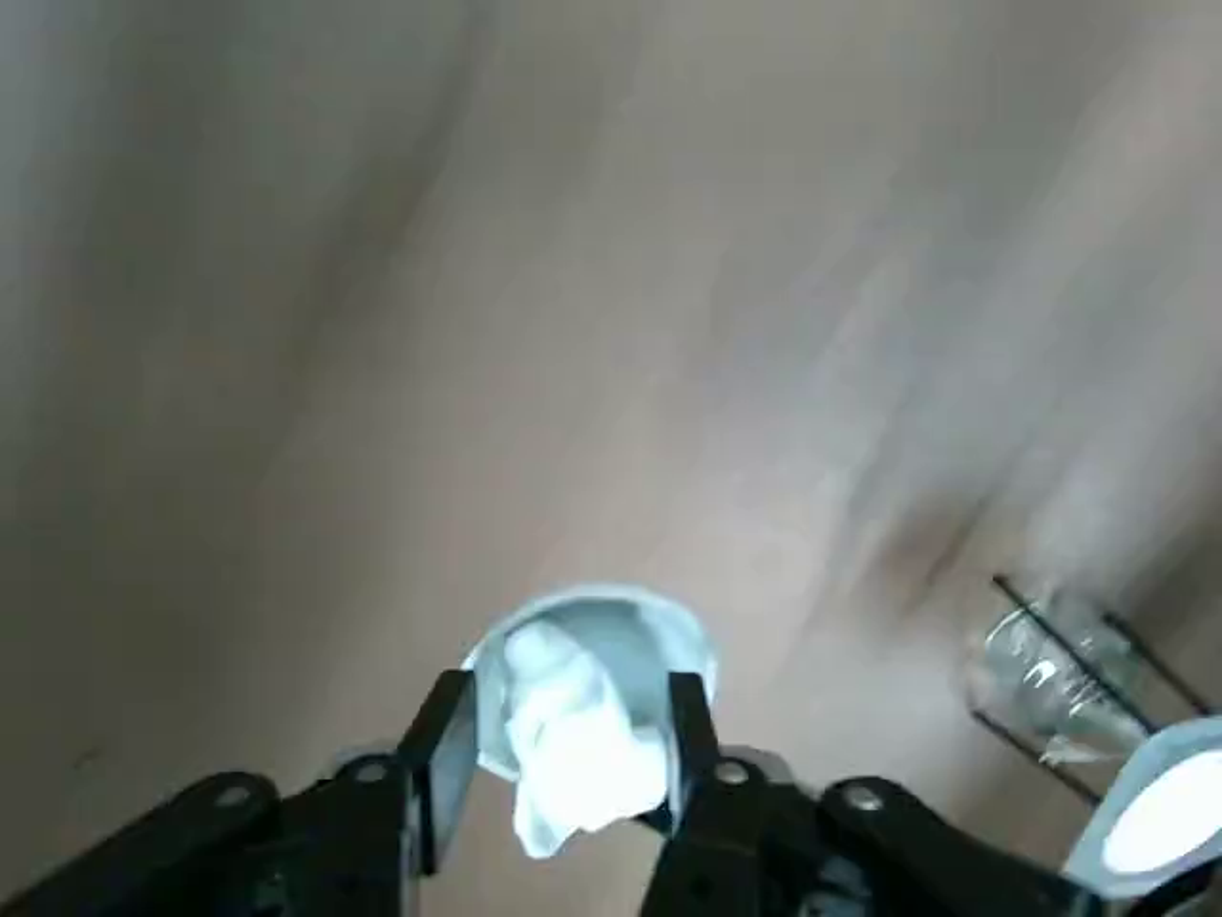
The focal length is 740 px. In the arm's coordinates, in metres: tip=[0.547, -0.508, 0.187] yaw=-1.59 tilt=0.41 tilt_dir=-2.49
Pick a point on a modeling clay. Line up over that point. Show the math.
Modeling clay: pixel (573, 746)
Spot straight below the gripper: (575, 709)
Gap right in the picture ≈ -0.004 m
Gap up in the picture ≈ 0.007 m, after correcting for the viewing angle (in raw pixels, the point is below the landing spot)
Picture right, in the arm's axes = (cos(yaw), sin(yaw)) = (cos(-1.59), sin(-1.59)) = (-0.019, -1.000)
Picture up, in the arm's axes = (-sin(yaw), cos(yaw)) = (1.000, -0.019)
Move = gap right × picture right + gap up × picture up = -0.004 × (-0.019, -1.000) + 0.007 × (1.000, -0.019) = (0.007, 0.004) m
New position = tip + move = (0.547, -0.508) + (0.007, 0.004) = (0.554, -0.504) m
Length of the move = √(0.007² + 0.004²) = 0.008 m
Lined up already (within 0.02 m)? 0.008 < 0.02, so yes
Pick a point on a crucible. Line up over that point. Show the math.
Crucible: pixel (650, 640)
Spot straight below the gripper: (575, 709)
Gap right in the picture ≈ 0.018 m
Gap up in the picture ≈ 0.009 m
Picture right, in the arm's axes = (cos(yaw), sin(yaw)) = (cos(-1.59), sin(-1.59)) = (-0.019, -1.000)
Picture up, in the arm's axes = (-sin(yaw), cos(yaw)) = (1.000, -0.019)
Move = gap right × picture right + gap up × picture up = 0.018 × (-0.019, -1.000) + 0.009 × (1.000, -0.019) = (0.009, -0.018) m
New position = tip + move = (0.547, -0.508) + (0.009, -0.018) = (0.556, -0.526) m
Length of the move = √(0.009² + (-0.018)²) = 0.02012 m
Lined up already (within 0.02 m)? 0.02012 ≥ 0.02, so no
